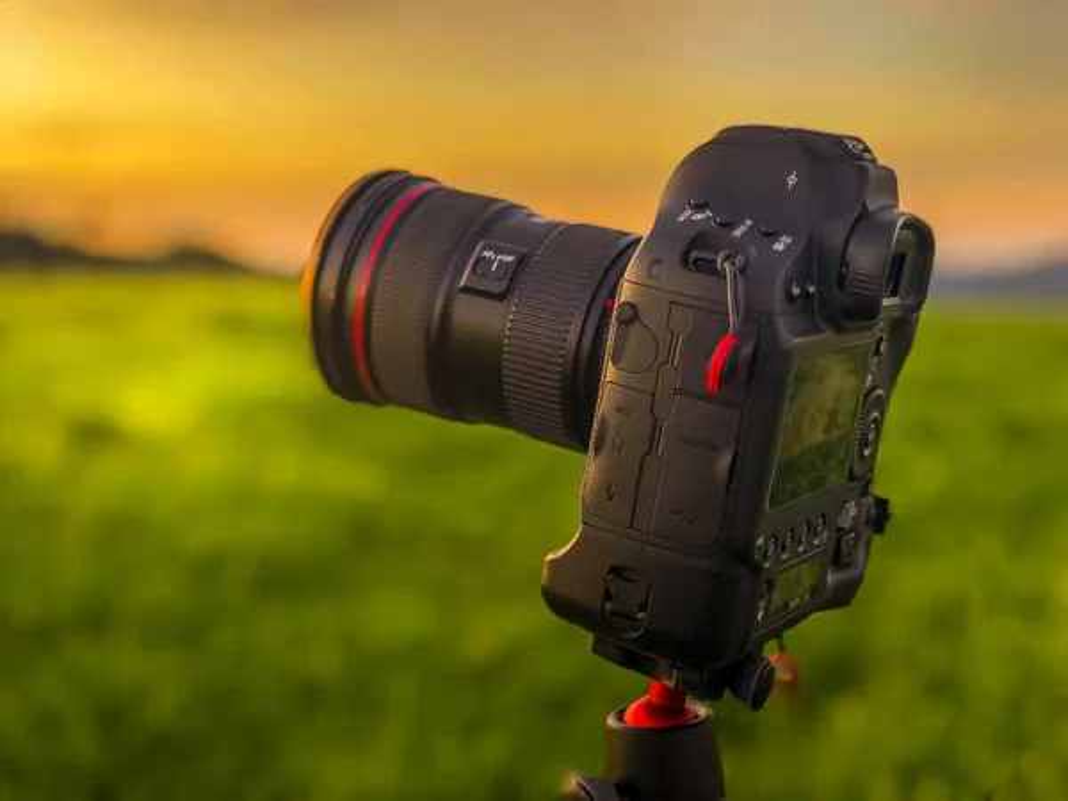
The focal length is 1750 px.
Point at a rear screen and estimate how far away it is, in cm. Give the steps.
Location: (819, 422)
Endpoints: (789, 502), (848, 346)
Size in pixels = √((848 − 789)² + (502 − 346)²) = 167 px
True size ≈ 5.3 cm
Distance = focal length × true size ÷ size in pixels = 1750 × 5.3 ÷ 167 = 55.5 cm
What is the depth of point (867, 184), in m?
0.548
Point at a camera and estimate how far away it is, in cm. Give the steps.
Location: (661, 378)
Endpoints: (324, 223), (885, 501)
Size in pixels = √((885 − 324)² + (501 − 223)²) = 626 px
True size ≈ 19.7 cm
Distance = focal length × true size ÷ size in pixels = 1750 × 19.7 ÷ 626 = 55.1 cm
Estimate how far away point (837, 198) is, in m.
0.543
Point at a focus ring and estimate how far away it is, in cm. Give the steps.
Location: (417, 294)
Endpoints: (387, 401), (445, 191)
Size in pixels = √((445 − 387)² + (401 − 191)²) = 218 px
True size ≈ 8.1 cm
Distance = focal length × true size ÷ size in pixels = 1750 × 8.1 ÷ 218 = 65.0 cm
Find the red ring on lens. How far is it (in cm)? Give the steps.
Location: (365, 291)
Endpoints: (364, 388), (413, 189)
Size in pixels = √((413 − 364)² + (388 − 189)²) = 205 px
True size ≈ 7.8 cm
Distance = focal length × true size ÷ size in pixels = 1750 × 7.8 ÷ 205 = 66.6 cm
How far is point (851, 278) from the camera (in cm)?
53.8
